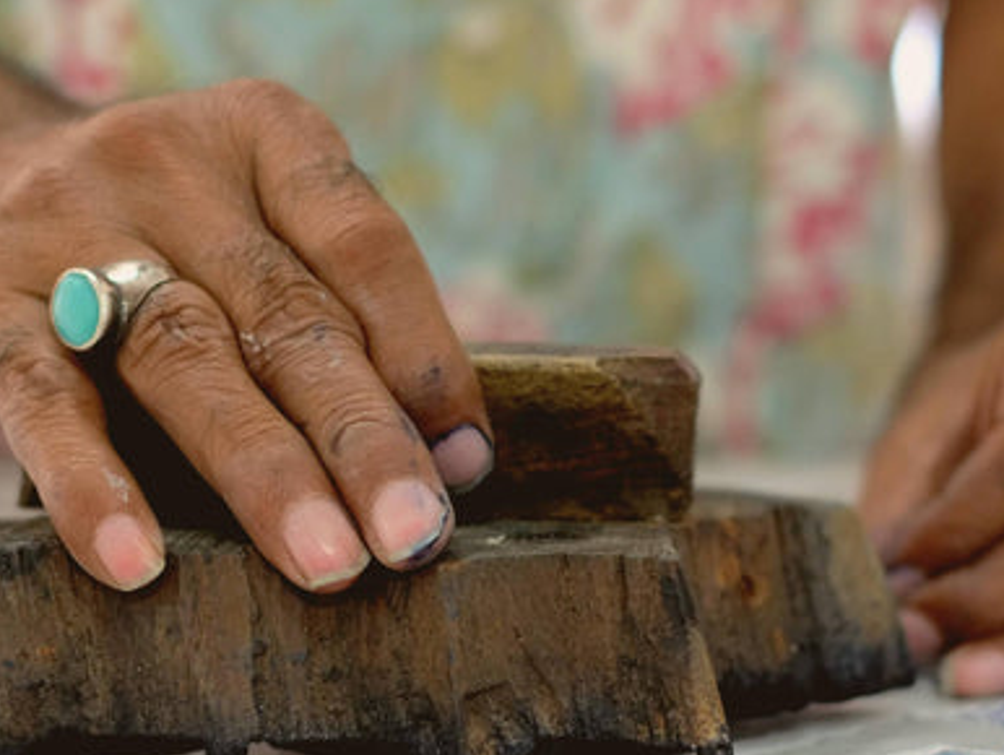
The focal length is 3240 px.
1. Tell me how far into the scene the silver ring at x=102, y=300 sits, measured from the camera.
65 centimeters
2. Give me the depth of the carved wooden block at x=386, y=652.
62 centimeters
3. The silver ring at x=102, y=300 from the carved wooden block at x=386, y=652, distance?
9 centimeters
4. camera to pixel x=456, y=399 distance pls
65 centimeters
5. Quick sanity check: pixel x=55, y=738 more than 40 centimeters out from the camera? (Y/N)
Y
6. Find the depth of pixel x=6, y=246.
68 centimeters
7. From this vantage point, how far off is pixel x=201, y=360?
64 centimeters
